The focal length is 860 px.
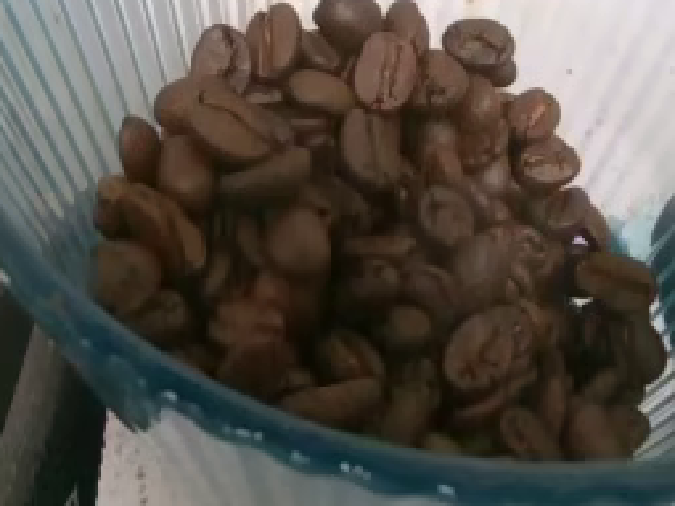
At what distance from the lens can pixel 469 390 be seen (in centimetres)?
11.0

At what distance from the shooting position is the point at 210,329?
110 mm

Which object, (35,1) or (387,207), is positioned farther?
(387,207)

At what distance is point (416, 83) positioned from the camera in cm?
12.7

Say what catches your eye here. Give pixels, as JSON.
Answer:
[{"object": "cup", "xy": [491, 168]}]

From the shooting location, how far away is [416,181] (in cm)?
12.4

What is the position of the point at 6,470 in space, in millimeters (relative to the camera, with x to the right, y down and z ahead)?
(-31, 20, 79)

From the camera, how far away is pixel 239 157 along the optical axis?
11.5cm

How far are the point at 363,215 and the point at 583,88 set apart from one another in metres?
0.051

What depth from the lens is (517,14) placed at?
0.144 m

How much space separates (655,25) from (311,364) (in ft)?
0.248

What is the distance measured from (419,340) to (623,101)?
5.8 cm

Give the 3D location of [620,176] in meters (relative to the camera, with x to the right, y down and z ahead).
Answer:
(0.048, -0.013, 0.145)

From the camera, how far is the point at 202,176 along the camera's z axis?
0.114 m

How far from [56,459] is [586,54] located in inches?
4.10

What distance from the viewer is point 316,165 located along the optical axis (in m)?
0.119
